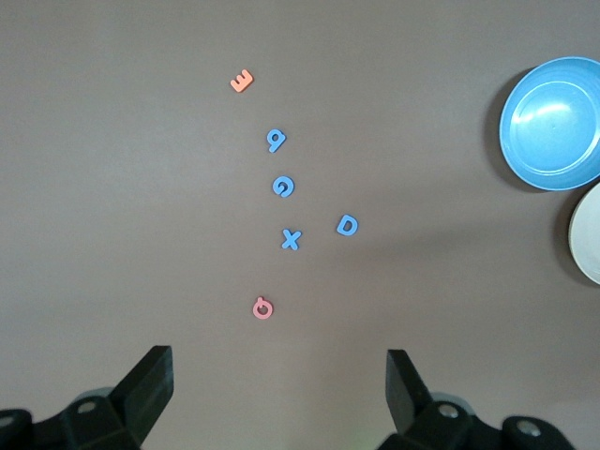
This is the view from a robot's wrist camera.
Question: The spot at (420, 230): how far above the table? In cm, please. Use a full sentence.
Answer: The spot at (420, 230) is 0.0 cm above the table.

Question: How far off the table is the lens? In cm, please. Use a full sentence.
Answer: The camera is 59.2 cm above the table.

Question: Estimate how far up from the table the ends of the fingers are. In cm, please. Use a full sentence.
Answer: The fingertips are 44.0 cm off the table.

